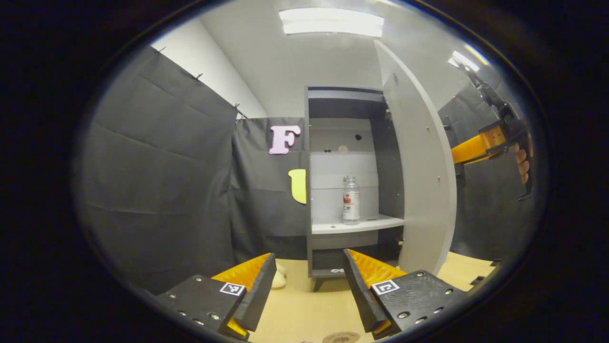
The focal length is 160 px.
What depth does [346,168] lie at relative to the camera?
0.57m

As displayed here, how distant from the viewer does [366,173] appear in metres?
0.57

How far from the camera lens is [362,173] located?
56.9cm

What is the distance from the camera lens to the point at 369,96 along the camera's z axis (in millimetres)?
454
